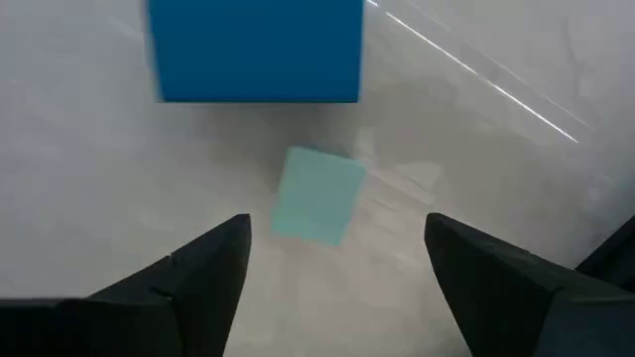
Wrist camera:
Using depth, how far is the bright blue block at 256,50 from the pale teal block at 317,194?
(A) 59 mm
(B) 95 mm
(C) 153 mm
A

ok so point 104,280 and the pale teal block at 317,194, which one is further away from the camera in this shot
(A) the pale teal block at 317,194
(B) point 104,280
B

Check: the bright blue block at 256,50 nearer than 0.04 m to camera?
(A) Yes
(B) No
B

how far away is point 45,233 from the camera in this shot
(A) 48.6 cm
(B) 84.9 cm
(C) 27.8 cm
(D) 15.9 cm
D

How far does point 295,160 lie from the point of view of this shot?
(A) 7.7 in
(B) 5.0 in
B

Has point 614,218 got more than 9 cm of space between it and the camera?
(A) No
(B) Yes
B

